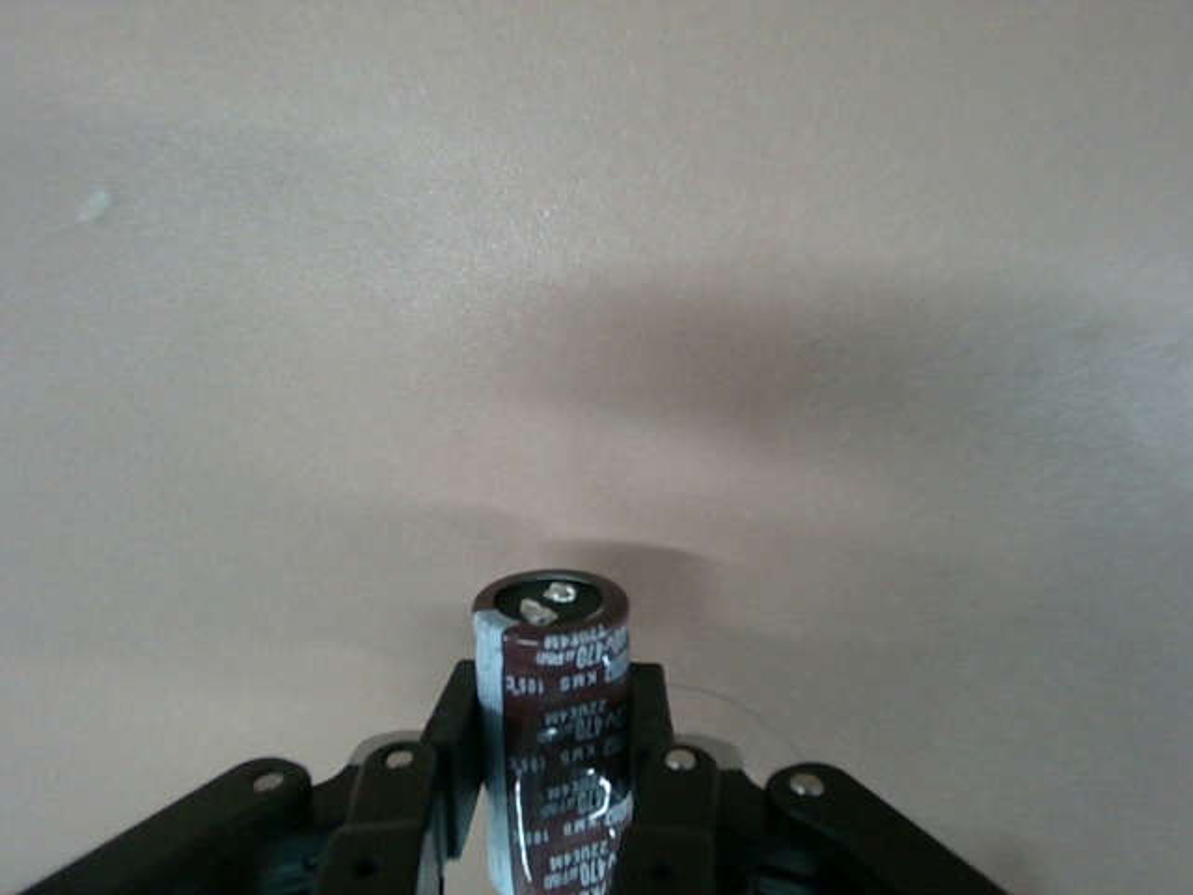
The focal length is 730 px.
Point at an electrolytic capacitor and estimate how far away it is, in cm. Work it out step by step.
Position in the image: (556, 737)
Opposite edges: (486, 734), (628, 731)
Apparent size = sqrt((628 - 486)**2 + (734 - 731)**2) = 142 px
Physical size ~ 2.6 cm
Distance from the camera = focal length * physical size / apparent size = 730 * 2.6 / 142 = 13.4 cm
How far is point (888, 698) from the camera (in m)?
0.181
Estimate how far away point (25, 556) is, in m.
0.197
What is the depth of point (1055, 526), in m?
0.169
